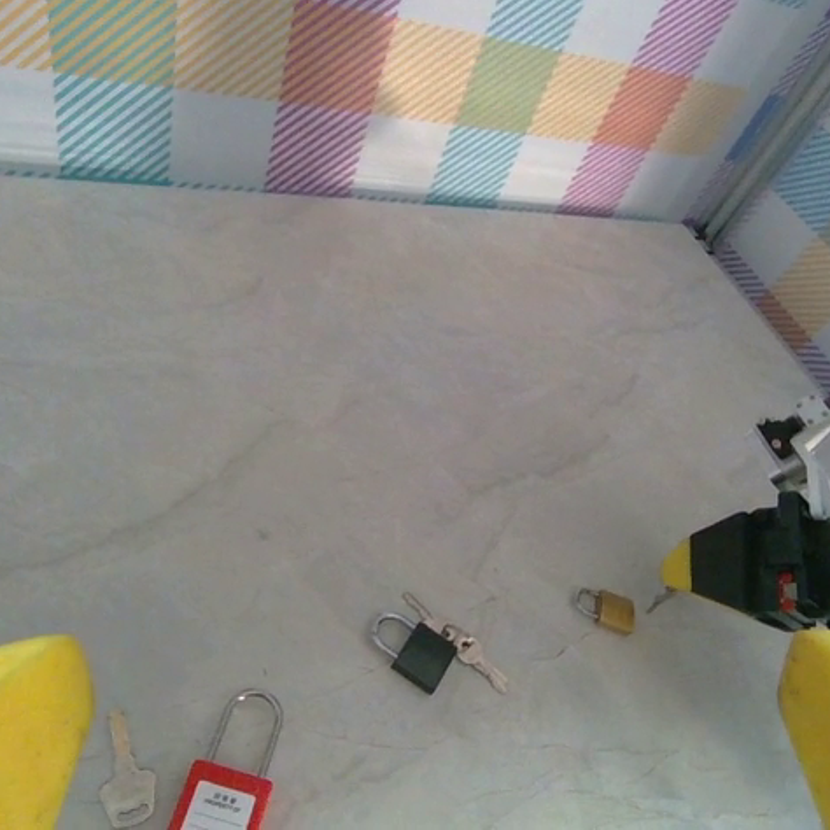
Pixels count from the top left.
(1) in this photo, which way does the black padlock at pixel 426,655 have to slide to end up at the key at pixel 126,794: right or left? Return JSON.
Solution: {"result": "left"}
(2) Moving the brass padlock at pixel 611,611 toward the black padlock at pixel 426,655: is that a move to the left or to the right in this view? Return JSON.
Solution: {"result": "left"}
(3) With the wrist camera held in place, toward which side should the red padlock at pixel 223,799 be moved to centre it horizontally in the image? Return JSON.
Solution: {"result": "right"}
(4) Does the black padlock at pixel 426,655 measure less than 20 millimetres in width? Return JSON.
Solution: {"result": false}
